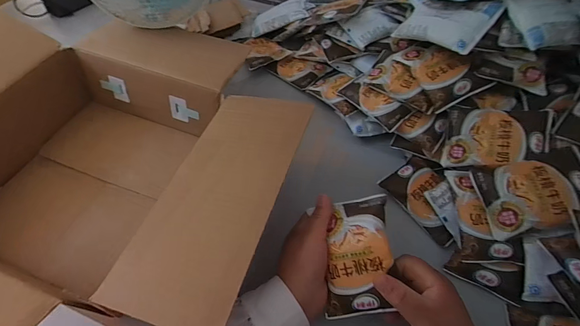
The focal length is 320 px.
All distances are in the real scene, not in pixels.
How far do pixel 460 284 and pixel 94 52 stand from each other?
63.6 cm

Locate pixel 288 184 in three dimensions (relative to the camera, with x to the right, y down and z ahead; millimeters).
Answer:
(-2, 45, 675)

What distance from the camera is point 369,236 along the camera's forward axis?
0.34m

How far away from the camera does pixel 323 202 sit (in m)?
0.39

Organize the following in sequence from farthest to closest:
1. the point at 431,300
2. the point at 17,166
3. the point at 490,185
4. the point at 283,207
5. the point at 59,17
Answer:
the point at 59,17
the point at 283,207
the point at 17,166
the point at 490,185
the point at 431,300

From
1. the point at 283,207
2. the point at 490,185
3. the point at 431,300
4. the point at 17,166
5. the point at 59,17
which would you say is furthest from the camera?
the point at 59,17

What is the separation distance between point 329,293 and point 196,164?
22.0cm

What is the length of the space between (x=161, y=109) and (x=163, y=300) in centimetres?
33.8

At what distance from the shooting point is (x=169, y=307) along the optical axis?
29.1 centimetres

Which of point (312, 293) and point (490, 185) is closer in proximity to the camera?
point (312, 293)

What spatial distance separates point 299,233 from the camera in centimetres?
37.3

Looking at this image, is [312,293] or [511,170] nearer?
[312,293]

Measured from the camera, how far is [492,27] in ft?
1.50

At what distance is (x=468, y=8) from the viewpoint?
48.2 cm

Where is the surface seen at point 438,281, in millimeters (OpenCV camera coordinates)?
(153, 122, 331)

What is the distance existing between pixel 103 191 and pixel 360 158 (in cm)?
41.3

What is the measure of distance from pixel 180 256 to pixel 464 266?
354 mm

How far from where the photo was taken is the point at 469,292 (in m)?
0.42

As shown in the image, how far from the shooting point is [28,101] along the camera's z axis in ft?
1.57

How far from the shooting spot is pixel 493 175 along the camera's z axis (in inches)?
17.00

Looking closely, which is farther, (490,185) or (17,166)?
(17,166)

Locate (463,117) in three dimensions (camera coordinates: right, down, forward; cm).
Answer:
(25.8, -6.8, 47.8)

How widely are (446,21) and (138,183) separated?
20.93 inches
